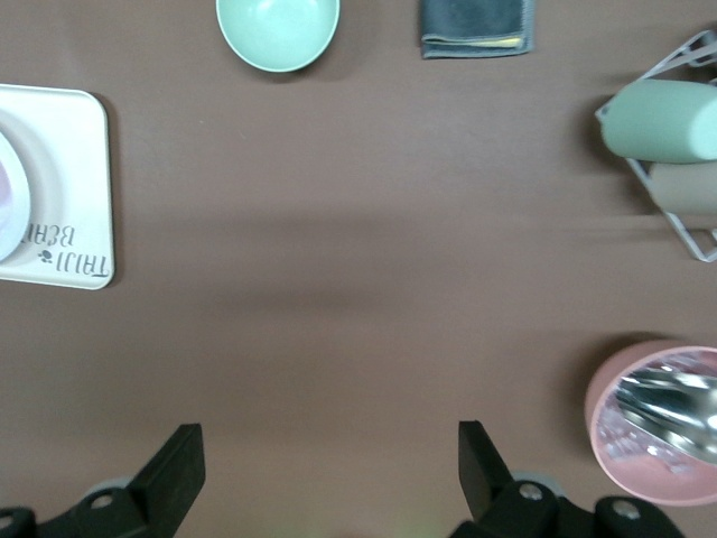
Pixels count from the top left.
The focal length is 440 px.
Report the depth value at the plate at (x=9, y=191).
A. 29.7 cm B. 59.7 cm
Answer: B
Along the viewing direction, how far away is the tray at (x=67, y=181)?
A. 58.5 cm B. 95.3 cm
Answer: A
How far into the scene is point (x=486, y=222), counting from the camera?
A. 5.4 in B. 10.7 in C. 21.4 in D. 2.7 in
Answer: C
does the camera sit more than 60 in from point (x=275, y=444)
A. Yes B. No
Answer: B
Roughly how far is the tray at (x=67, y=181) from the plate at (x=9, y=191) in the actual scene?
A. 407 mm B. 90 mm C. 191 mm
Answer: B
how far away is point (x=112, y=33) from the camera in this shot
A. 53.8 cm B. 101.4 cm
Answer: A
